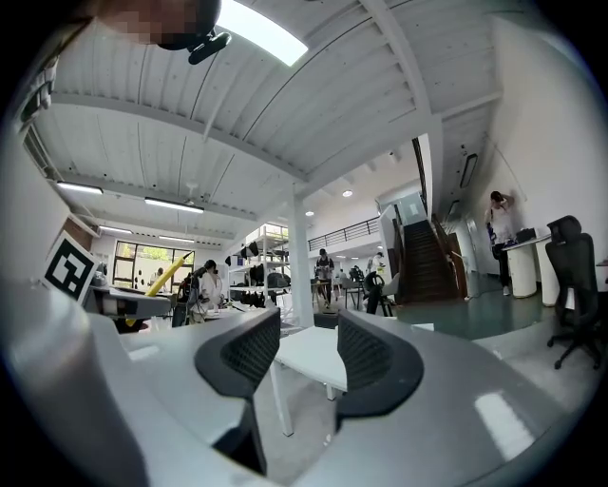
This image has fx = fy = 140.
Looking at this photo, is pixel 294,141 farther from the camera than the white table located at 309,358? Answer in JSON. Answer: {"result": true}
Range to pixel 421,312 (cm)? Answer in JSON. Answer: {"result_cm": 193.6}
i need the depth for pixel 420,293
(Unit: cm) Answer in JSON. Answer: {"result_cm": 273.9}
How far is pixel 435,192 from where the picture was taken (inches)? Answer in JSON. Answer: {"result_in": 102.0}
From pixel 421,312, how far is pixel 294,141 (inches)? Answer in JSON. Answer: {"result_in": 132.4}
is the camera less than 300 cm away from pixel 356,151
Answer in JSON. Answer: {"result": true}
